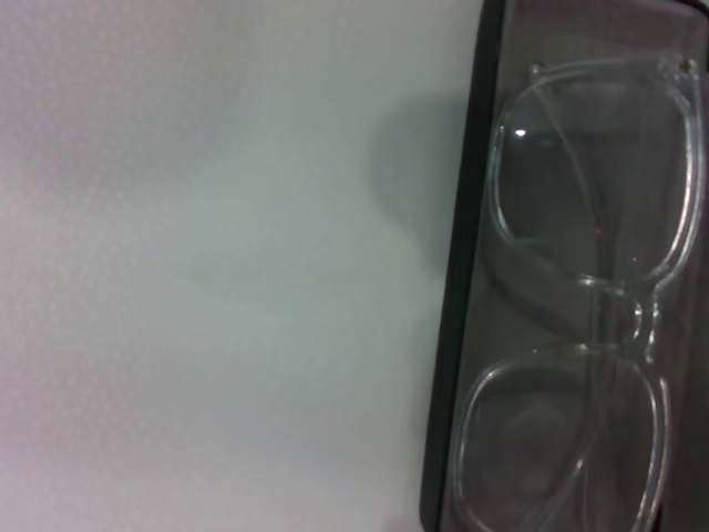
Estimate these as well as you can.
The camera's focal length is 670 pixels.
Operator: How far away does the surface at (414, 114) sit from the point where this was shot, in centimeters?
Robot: I'd estimate 18.5 centimeters.
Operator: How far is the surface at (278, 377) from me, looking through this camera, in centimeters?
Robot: I'd estimate 18.5 centimeters.
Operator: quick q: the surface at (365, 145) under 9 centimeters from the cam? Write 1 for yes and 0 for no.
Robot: 0
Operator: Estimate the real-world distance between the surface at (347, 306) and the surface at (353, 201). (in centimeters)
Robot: It comes to 2.9 centimeters.
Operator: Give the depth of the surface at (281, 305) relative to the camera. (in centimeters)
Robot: Approximately 18.3 centimeters.
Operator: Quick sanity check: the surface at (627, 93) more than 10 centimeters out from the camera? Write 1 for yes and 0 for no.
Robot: 1
